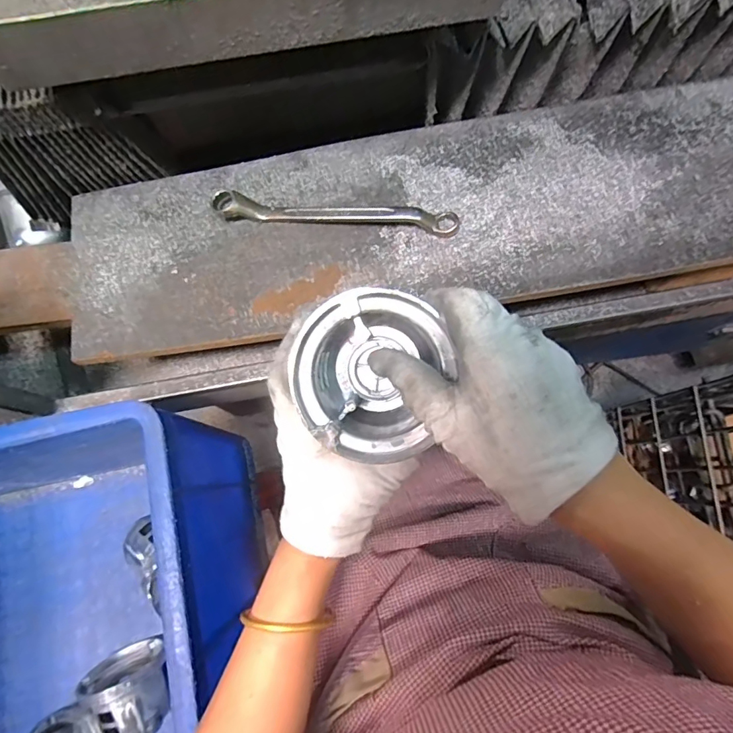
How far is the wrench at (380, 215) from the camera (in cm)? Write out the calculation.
Edges: (211, 204), (460, 223)
Real size parallel to the image plane ≈ 22.1 cm
Size in the image = √((460 − 211)² + (223 − 204)²) = 250 px
Focal length ≈ 460 px
Depth = focal length × real size / size in the image = 460 × 22.1 / 250 = 40.7 cm
